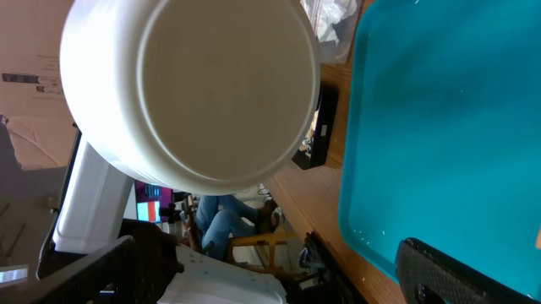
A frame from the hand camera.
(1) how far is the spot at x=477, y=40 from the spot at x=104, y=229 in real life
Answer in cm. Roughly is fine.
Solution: 45 centimeters.
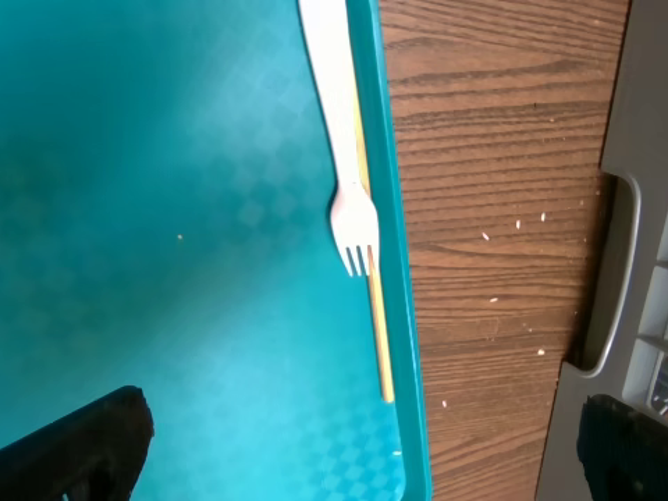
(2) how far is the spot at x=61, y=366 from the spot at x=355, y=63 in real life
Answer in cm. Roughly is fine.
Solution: 22 centimeters.
